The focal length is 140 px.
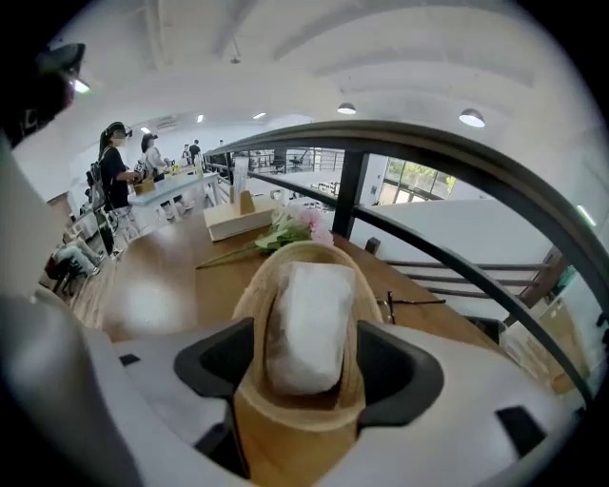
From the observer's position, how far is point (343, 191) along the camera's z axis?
1.306 ft

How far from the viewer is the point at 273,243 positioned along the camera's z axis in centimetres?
28.8

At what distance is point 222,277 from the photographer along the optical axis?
0.819 ft

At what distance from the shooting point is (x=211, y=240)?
349mm

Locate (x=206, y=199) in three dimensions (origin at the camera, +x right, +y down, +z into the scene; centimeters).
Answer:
(-209.3, -102.3, 267.3)

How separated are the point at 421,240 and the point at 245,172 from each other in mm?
461

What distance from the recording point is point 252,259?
290 mm

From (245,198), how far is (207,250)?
0.163 meters

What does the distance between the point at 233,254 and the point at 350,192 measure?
34.4cm

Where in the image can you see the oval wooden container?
(284,418)

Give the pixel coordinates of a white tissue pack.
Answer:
(307, 323)

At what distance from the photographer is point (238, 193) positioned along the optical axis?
14.55 inches

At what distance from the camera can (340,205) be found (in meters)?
0.429

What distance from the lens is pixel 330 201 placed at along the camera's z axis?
484mm

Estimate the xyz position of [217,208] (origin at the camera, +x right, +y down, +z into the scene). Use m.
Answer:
(-0.269, -0.118, 0.400)
